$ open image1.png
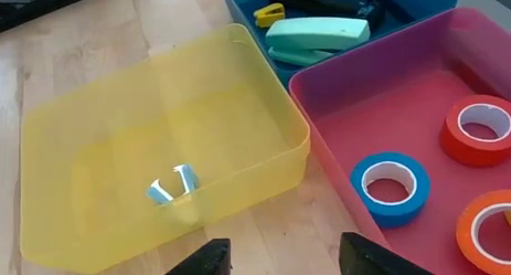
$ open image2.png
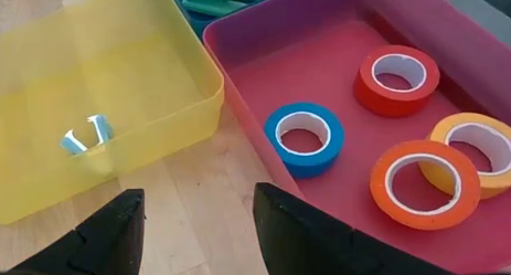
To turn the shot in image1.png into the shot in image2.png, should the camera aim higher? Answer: no
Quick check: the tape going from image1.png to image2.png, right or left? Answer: left
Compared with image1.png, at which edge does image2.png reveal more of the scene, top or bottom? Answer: bottom
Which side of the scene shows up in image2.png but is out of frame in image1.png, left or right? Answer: right
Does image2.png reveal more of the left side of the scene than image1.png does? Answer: no
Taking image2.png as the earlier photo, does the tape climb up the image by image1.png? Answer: no
